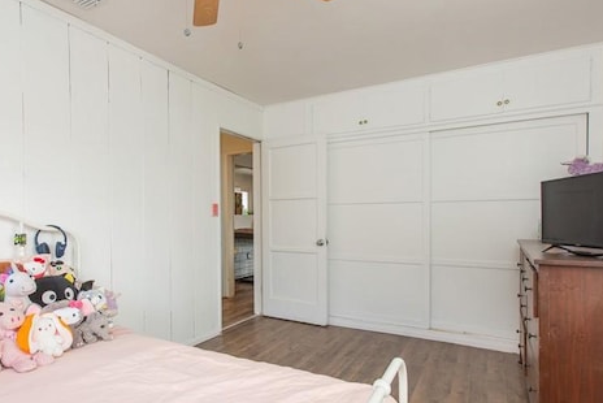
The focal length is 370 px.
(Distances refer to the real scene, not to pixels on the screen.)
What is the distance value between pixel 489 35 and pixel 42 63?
310cm

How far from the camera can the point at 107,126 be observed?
255cm

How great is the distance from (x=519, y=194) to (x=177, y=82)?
3.15 m

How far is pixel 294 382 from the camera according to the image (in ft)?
4.61

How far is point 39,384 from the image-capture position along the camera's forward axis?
4.21 ft

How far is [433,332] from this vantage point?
145 inches

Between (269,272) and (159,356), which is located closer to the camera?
(159,356)

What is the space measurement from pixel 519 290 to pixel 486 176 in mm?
1039

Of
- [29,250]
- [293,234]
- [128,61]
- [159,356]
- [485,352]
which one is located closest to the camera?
[159,356]

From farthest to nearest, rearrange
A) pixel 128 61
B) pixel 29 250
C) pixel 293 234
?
pixel 293 234, pixel 128 61, pixel 29 250

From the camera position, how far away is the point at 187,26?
256 centimetres

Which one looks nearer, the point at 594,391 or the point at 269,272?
the point at 594,391

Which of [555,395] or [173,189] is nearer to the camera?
[555,395]

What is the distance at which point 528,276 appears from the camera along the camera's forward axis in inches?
98.7

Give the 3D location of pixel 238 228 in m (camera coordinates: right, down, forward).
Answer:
(-1.26, 0.53, 7.07)

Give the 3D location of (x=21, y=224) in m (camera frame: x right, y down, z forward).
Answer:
(-1.61, 0.13, 1.93)

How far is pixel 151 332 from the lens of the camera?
2824 mm

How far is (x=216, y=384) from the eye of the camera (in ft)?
4.45

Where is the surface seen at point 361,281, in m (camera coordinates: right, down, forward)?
(0.63, 0.88, 4.05)

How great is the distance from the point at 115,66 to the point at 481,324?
3815mm

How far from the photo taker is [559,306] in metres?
1.82

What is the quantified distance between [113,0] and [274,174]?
8.15 ft

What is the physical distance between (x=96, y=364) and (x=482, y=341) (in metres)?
3.28
